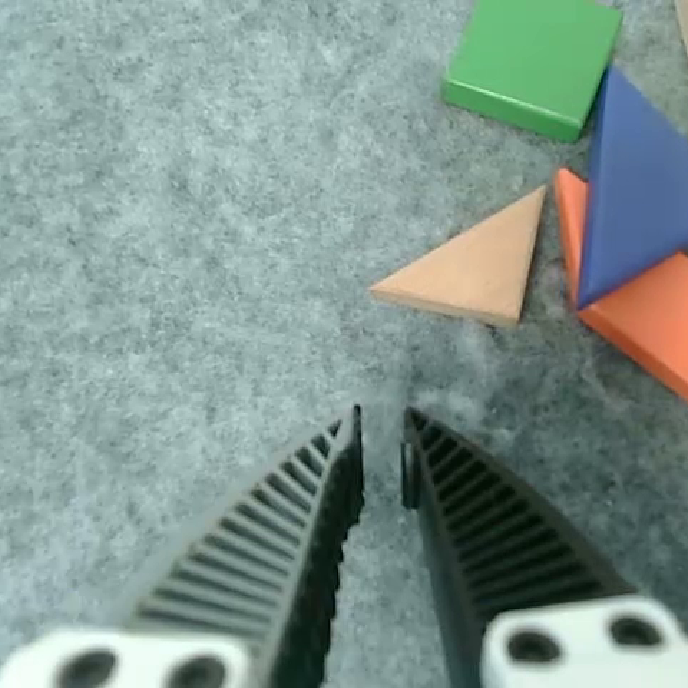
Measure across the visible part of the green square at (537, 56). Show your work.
True span ≈ 3.5 cm
Endpoints: (464, 31), (600, 79)
Apparent span = sqrt((600 - 464)^2 + (79 - 31)^2) = 144 px
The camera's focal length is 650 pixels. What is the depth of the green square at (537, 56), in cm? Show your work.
Depth = focal length * true span / apparent span = 650 * 3.5 / 144 = 15.8 cm
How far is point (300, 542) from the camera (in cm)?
9.3
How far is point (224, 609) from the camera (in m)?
0.081
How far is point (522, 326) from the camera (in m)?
0.155
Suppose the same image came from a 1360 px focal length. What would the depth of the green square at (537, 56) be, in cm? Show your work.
Depth = focal length * true span / apparent span = 1360 * 3.5 / 144 = 33.1 cm
